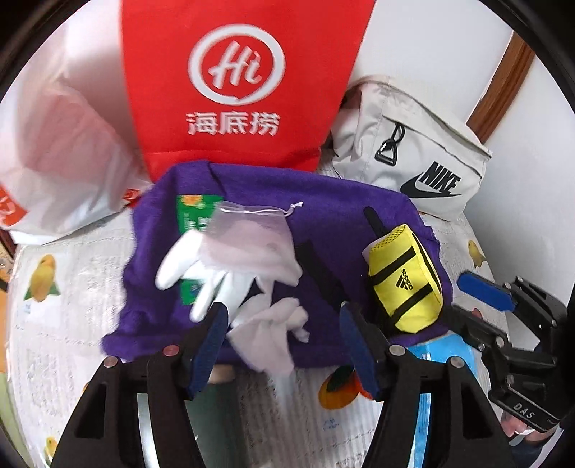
what is distance of the sheer drawstring pouch near (248, 230) to the camera
Give it in centimeters. Digits only. 19.9
what is distance of the white glove near (201, 273) to the camera
Give it in centimeters. Digits only. 16.7
what is distance of the grey Nike bag near (413, 154) to the camera
Give it in centimeters. Digits only. 25.1
what is distance of the purple towel near (341, 201) to the camera
Give it in centimeters. Digits only. 28.6
what is distance of the crumpled white foam sheet near (273, 334) to the camera
Give it in centimeters. Digits only. 15.5
what is distance of the green packet near (190, 212) to the camera
Give it in centimeters. Digits only. 22.4
For this image, determine the depth of the red Hi paper bag near (237, 82). Give it in centimeters. Digits only. 15.7
In this picture, how far from the camera is the surface at (259, 131)? Give it in centimeters. Digits only. 21.1
